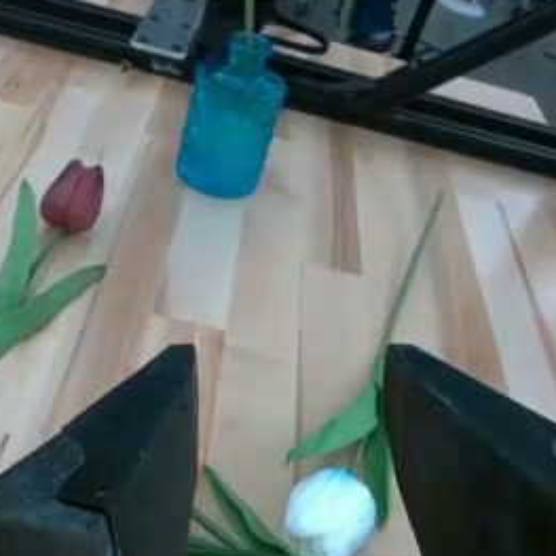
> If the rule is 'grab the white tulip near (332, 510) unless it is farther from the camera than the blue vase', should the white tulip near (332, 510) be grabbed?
Yes.
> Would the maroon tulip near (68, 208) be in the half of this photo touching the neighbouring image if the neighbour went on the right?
No.
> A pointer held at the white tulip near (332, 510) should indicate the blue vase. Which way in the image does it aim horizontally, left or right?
Left.
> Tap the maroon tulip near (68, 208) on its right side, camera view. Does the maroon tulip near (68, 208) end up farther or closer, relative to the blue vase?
Farther.
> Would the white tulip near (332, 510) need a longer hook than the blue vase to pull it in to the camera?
No.
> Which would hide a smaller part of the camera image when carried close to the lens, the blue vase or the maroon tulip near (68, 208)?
The maroon tulip.
